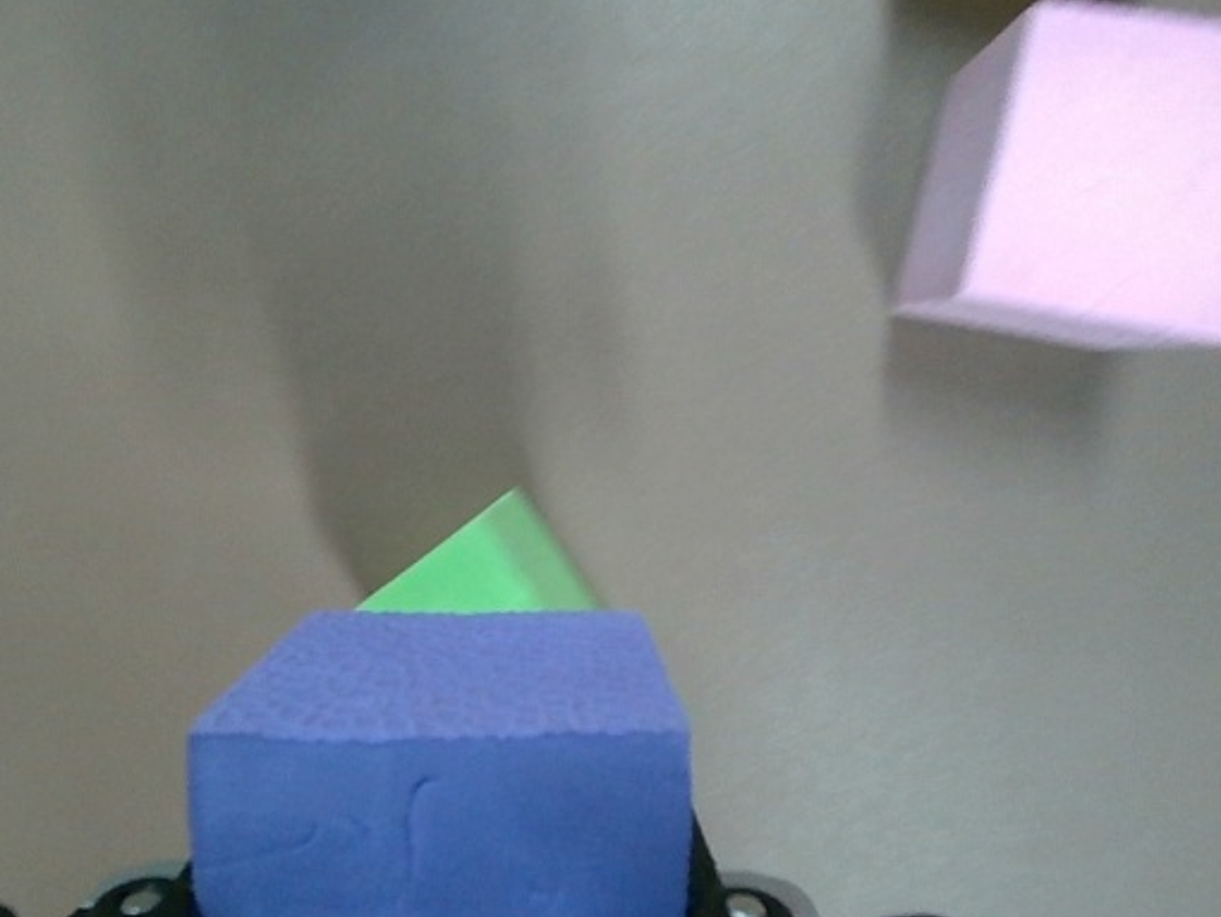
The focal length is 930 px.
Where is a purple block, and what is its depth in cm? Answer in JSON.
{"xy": [441, 798], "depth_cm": 10.7}
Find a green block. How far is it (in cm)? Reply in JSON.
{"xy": [501, 563], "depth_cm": 22.4}
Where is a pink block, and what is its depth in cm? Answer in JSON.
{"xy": [1102, 204], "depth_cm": 19.9}
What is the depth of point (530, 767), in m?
0.107
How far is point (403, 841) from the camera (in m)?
0.108
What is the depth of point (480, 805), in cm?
10.7
